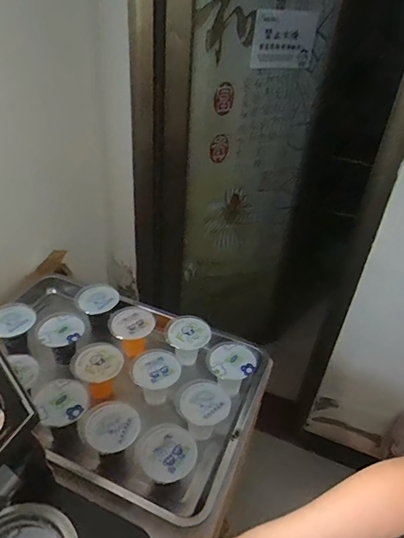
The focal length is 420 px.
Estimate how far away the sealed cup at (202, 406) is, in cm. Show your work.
Endpoints: (180, 387), (210, 437)
Physical span ≈ 10.2 cm
Apparent span = √((210 − 180)² + (437 − 387)²) = 58 px
Depth = focal length × physical span ÷ apparent span = 420 × 10.2 ÷ 58 = 73.9 cm
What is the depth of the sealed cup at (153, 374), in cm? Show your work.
Endpoints: (156, 349), (156, 405)
Physical span ≈ 10.8 cm
Apparent span = 405 − 349 = 56 px
Depth = focal length × physical span ÷ apparent span = 420 × 10.8 ÷ 56 = 81.0 cm
